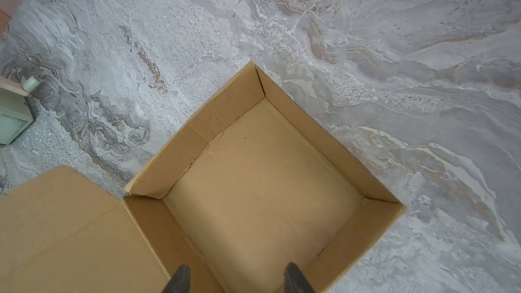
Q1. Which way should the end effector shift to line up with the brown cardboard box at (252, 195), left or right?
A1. right

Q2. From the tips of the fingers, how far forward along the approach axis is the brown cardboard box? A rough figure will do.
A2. 111 millimeters

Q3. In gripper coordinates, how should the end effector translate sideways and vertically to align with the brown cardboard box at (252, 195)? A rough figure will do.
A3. right: 18 millimeters and down: 43 millimeters

